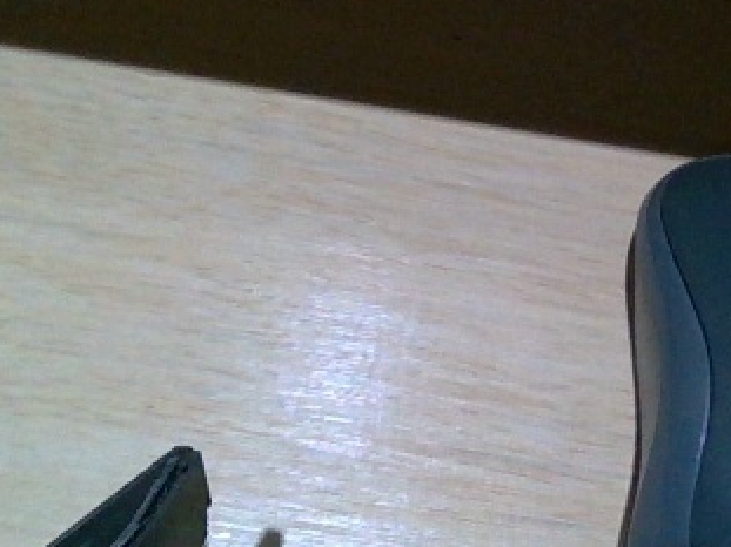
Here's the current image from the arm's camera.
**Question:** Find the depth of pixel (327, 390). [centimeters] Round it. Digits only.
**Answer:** 16

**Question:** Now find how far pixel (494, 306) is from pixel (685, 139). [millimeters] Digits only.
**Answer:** 54

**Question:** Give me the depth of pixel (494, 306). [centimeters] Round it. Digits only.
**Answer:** 16

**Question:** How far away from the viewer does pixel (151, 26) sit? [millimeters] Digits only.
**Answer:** 189

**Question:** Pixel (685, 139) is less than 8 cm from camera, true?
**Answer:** no

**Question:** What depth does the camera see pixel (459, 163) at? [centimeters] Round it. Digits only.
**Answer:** 18

